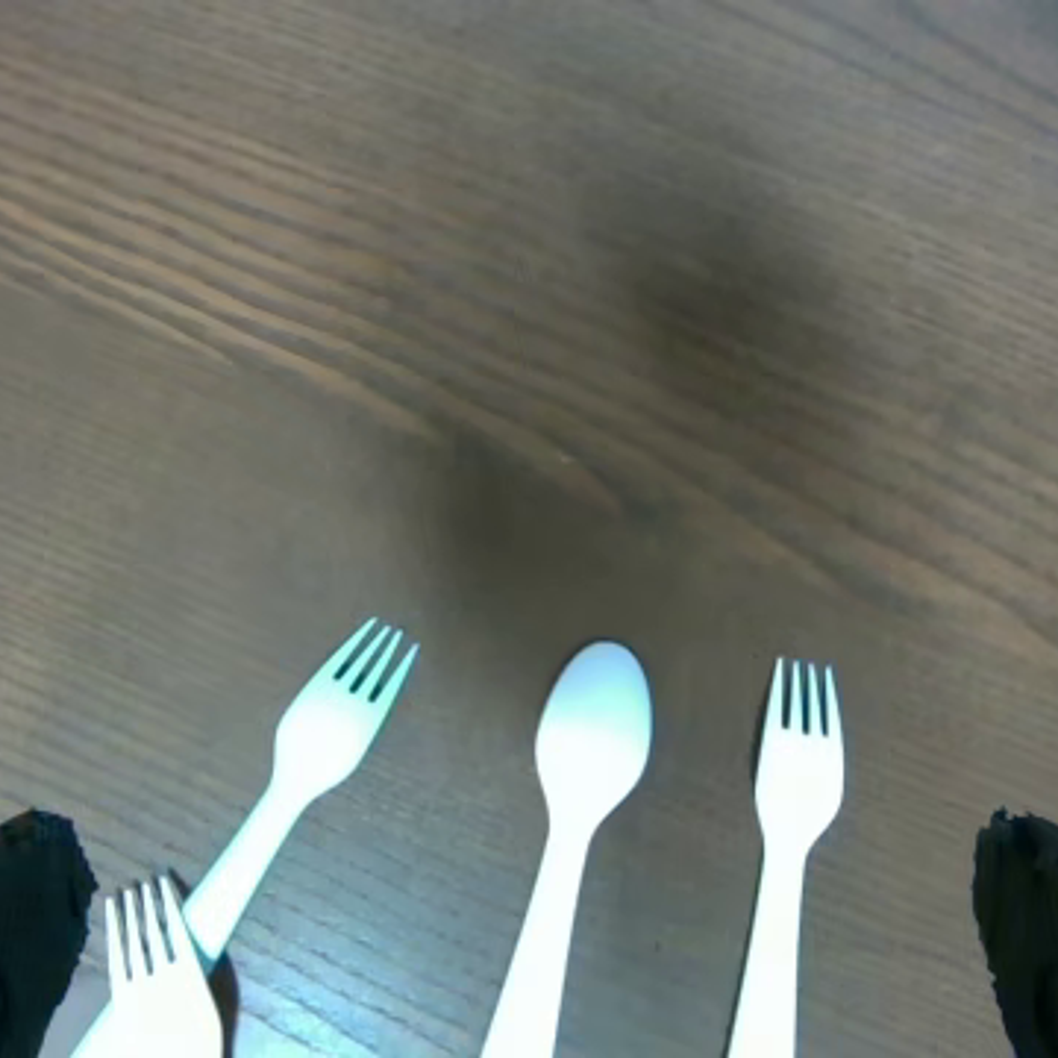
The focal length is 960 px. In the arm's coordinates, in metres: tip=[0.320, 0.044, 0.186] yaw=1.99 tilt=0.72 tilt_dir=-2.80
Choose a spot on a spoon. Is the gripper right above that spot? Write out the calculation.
Spoon: at (580, 768)
Where the gripper would land: (470, 815)
Gap right in the picture ≈ 0.031 m
Gap up in the picture ≈ 0.013 m
Picture right, in the arm's axes = (cos(yaw), sin(yaw)) = (cos(1.99), sin(1.99)) = (-0.407, 0.913)
Picture up, in the arm's axes = (-sin(yaw), cos(yaw)) = (-0.913, -0.407)
Move = gap right * picture right + gap up * picture up = 0.031 * (-0.407, 0.913) + 0.013 * (-0.913, -0.407) = (-0.024, 0.023) m
Goal = tip + move = (0.320, 0.044) + (-0.024, 0.023) = (0.296, 0.067) m
Length of the move = sqrt((-0.024)^2 + 0.023^2) = 0.033 m
Lined up (within 0.02 m)? 0.033 >= 0.02, so no
